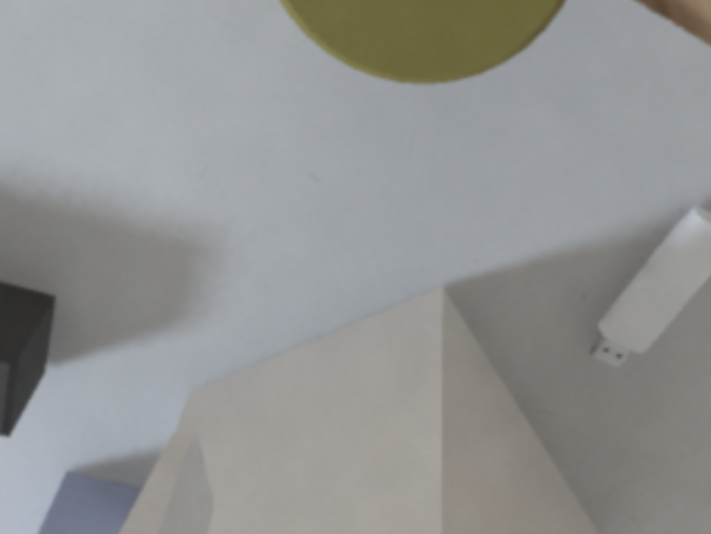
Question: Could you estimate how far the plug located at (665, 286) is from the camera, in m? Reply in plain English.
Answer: I'd estimate 0.195 m.

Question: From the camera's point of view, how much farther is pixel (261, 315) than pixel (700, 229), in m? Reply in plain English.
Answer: 0.029 m, approximately.

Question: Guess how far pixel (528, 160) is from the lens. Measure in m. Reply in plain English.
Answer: The camera is 0.188 m from pixel (528, 160).

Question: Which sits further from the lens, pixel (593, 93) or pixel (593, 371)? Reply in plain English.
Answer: Pixel (593, 371) is the more distant one.

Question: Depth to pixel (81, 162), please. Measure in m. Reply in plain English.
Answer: Somewhere near 0.197 m.

